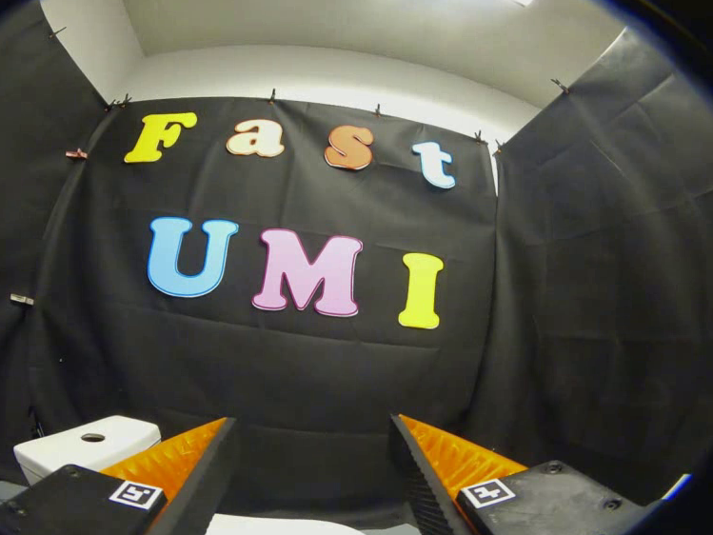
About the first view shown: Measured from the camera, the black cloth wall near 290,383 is 91.2 cm away.
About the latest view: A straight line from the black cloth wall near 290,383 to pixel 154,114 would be 141.6 cm long.
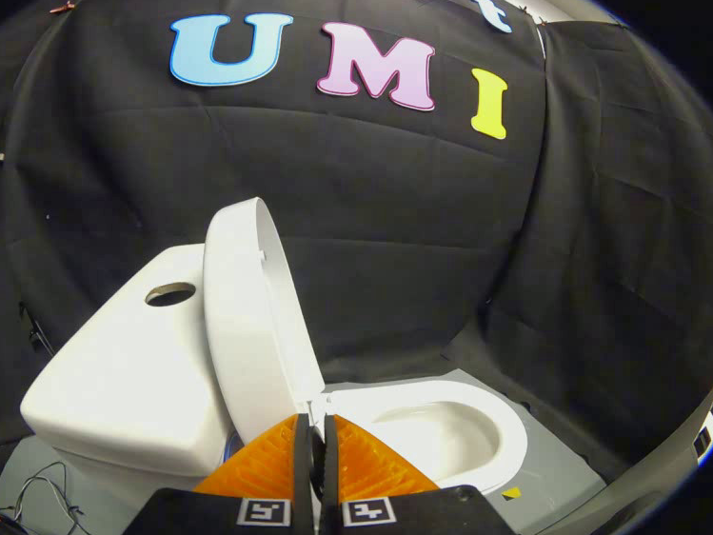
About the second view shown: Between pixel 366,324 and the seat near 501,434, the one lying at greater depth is pixel 366,324.
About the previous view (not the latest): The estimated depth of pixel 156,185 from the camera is 95.9 cm.
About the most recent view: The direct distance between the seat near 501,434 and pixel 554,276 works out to 83.1 cm.
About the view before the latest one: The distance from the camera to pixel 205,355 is 85.9 cm.
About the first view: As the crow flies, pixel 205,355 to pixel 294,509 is 78.0 cm.
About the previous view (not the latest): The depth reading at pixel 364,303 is 105.9 cm.
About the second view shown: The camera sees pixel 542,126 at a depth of 98.8 cm.
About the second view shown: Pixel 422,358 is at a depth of 123.3 cm.
